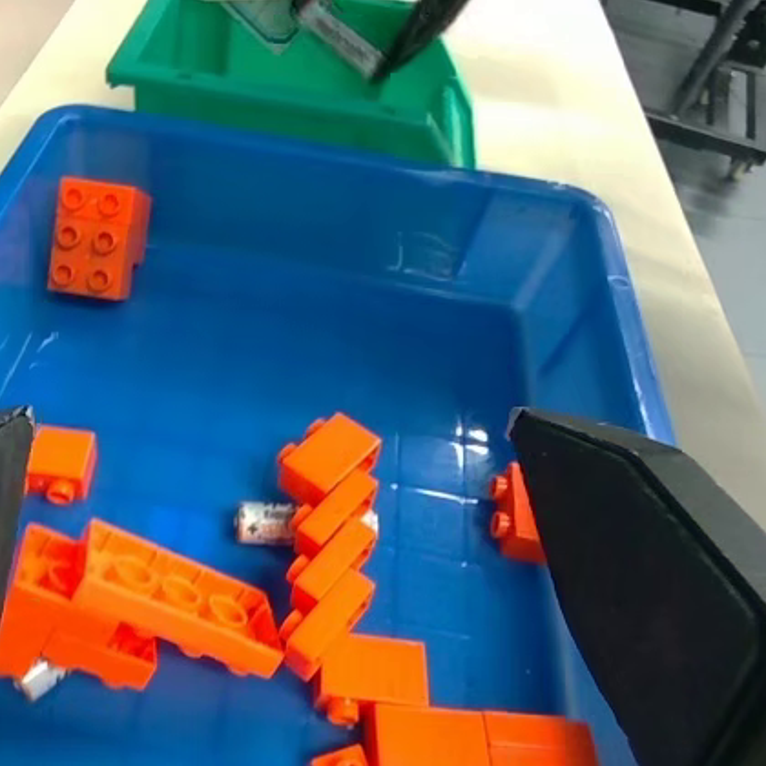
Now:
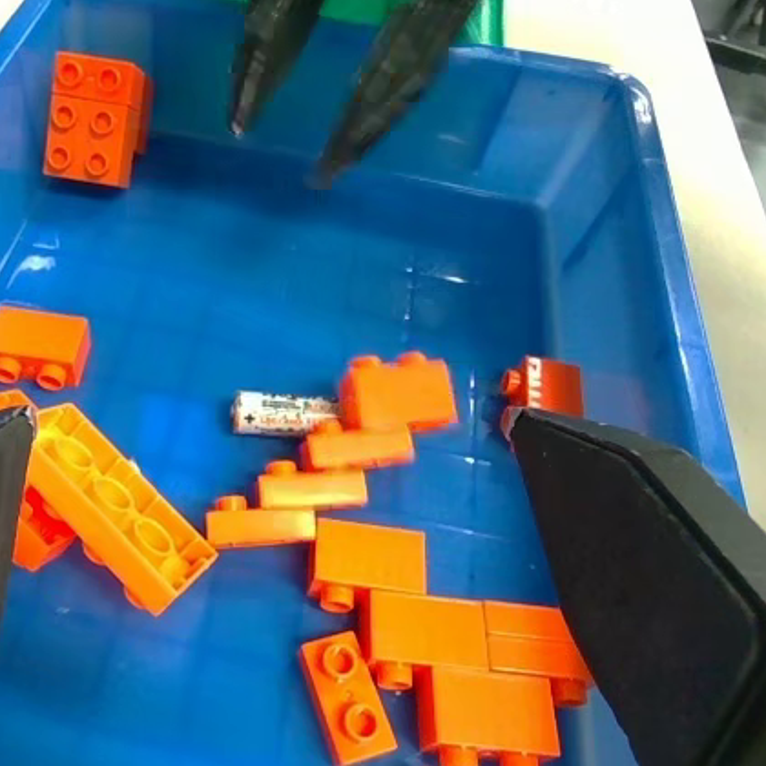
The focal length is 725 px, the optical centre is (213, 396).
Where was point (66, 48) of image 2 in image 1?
[70, 173]
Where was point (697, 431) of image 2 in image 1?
hidden
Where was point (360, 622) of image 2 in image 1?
[366, 737]
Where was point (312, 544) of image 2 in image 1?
[317, 659]
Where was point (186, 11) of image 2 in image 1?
[182, 138]
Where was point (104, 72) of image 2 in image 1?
[106, 195]
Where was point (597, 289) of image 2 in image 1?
[574, 397]
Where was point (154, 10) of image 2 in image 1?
[152, 136]
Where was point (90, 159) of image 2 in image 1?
[93, 275]
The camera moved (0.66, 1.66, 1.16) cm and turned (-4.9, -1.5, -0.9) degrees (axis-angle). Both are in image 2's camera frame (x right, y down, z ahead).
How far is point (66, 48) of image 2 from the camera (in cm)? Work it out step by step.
In image 1: (70, 173)
Lens distortion: small
Without the rotation = (70, 173) rotated by (4.9, 1.5, 0.9) degrees = (90, 102)
Shift in y = 102 − 48 = 54 px
Pixels from centre = 102 − 396 = -294 px
Depth = (focal length × move down − pixels from centre × move ahead) / shift = (725 × 1.66 − (-294) × 1.16) / 54 = (1203.5 − (-341.04)) / 54 = 1544.54 / 54 = 28.6 cm
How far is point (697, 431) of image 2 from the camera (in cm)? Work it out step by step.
In image 1: hidden, so can't triangulate
Depth ≈ 17.0 cm
